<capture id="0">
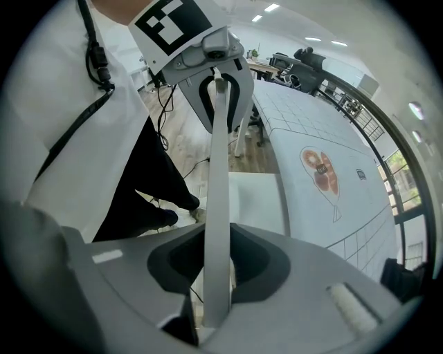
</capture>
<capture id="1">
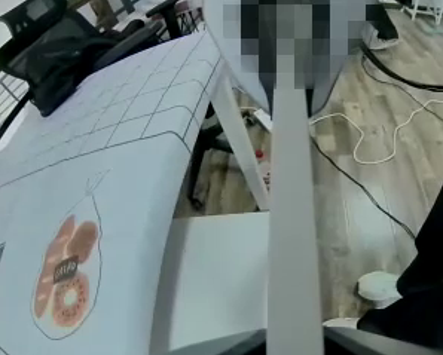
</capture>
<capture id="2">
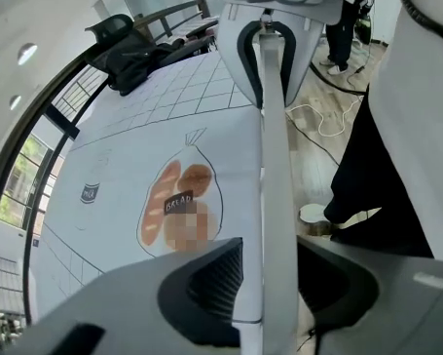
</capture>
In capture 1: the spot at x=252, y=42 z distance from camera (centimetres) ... 14
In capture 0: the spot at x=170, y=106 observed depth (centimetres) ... 174
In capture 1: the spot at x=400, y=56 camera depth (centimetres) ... 144
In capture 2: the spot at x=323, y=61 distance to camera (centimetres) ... 133
